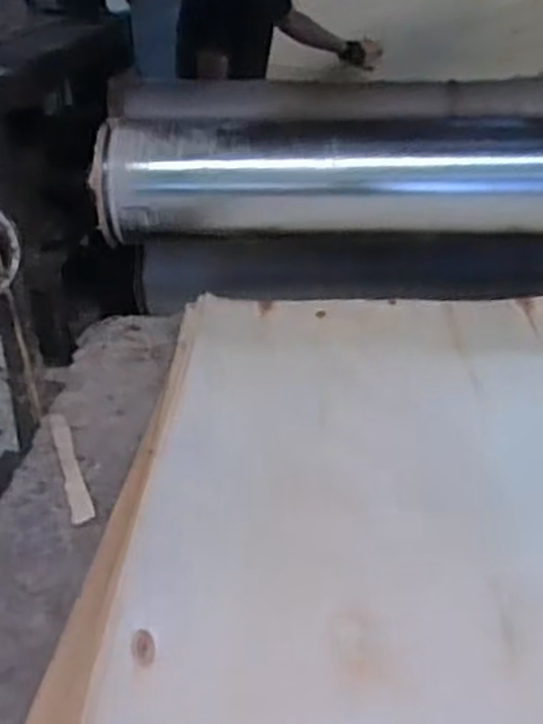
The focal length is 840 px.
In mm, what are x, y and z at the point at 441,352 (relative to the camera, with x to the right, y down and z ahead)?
(248, -14, 1232)

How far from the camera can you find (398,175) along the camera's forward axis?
136.4 centimetres

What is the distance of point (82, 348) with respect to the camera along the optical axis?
4.436ft

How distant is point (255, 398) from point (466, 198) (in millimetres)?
547

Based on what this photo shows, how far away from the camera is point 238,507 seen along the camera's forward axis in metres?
0.907

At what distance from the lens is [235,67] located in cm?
218.1

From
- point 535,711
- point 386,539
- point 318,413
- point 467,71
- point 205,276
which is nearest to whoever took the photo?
point 535,711

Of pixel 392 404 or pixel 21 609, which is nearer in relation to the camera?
pixel 21 609

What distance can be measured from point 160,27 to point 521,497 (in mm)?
1716

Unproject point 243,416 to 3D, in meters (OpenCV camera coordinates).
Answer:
(-0.035, 0.068, 1.062)

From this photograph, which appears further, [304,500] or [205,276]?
[205,276]

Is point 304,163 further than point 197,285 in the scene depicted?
No

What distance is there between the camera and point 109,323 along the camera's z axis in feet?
4.629

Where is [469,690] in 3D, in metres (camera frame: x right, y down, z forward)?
(0.164, 0.273, 0.713)

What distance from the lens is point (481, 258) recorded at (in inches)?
61.84

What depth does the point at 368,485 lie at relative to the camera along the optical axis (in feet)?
3.126

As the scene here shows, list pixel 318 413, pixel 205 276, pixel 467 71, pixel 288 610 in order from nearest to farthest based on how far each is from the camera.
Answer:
pixel 288 610
pixel 318 413
pixel 205 276
pixel 467 71

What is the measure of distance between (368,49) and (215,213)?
1427mm

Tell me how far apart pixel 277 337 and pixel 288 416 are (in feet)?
0.733

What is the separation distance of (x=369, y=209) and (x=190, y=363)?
44.6cm

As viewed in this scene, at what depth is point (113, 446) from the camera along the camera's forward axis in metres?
1.124

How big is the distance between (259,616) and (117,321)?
0.750m

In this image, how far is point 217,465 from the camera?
3.169ft
